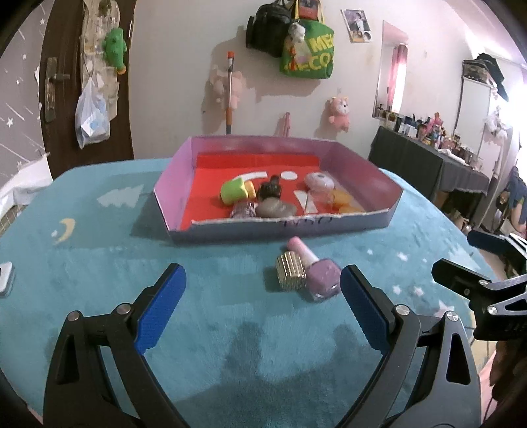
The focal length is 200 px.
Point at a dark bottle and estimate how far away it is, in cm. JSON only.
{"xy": [270, 190], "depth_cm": 29.8}
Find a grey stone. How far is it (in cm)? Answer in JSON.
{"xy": [275, 209], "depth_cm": 25.5}
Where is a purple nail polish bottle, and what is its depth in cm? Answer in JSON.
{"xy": [318, 272], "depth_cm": 17.9}
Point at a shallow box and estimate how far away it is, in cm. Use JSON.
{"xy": [366, 171], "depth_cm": 32.5}
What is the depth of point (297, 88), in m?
1.14
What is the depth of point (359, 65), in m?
1.05
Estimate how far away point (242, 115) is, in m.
1.20
